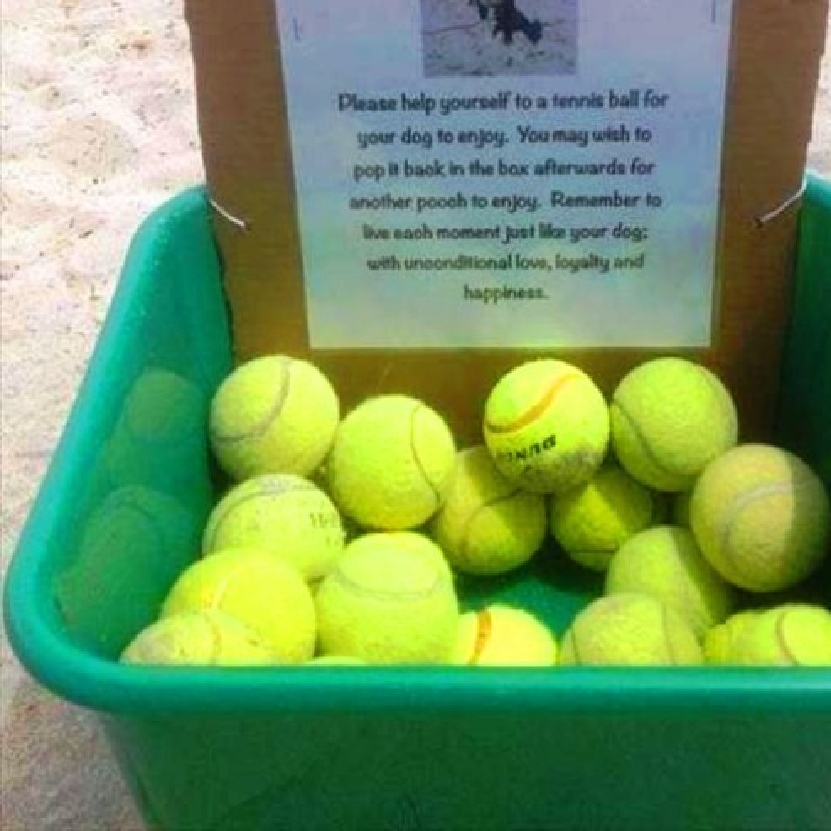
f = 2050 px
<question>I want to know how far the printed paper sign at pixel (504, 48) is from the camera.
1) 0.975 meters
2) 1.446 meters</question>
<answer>1</answer>
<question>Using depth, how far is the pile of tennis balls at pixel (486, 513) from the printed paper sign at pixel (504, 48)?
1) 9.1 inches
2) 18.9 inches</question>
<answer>1</answer>
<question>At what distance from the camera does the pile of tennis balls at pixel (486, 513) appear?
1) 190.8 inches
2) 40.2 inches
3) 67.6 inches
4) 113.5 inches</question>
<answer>2</answer>
